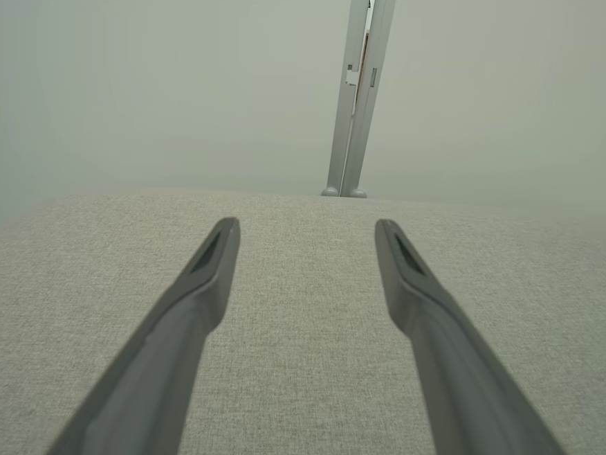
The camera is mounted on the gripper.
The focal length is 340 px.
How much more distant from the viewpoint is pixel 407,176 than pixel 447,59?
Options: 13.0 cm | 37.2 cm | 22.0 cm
13.0 cm
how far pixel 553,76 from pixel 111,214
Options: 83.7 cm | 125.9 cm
83.7 cm
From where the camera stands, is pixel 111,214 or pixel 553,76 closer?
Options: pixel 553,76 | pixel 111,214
pixel 111,214
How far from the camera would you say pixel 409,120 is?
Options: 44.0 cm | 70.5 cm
70.5 cm
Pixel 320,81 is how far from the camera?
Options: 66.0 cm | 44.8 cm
66.0 cm
